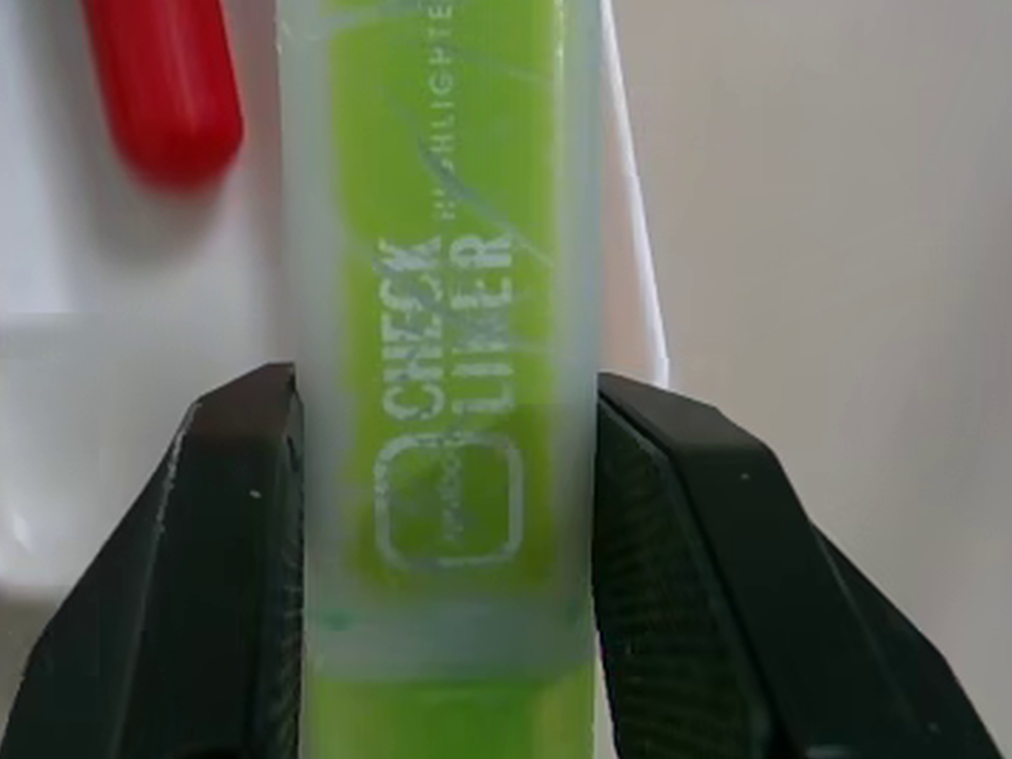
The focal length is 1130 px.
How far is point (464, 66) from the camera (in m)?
0.09
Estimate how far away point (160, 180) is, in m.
0.14
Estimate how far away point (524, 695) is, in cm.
9.3
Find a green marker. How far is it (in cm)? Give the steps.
Position in the image: (436, 342)
Edges: (301, 338), (594, 330)
Size in the image = sqrt((594 - 301)^2 + (338 - 330)^2) = 293 px
True size: about 2.3 cm
Depth = focal length * true size / size in the image = 1130 * 2.3 / 293 = 8.9 cm
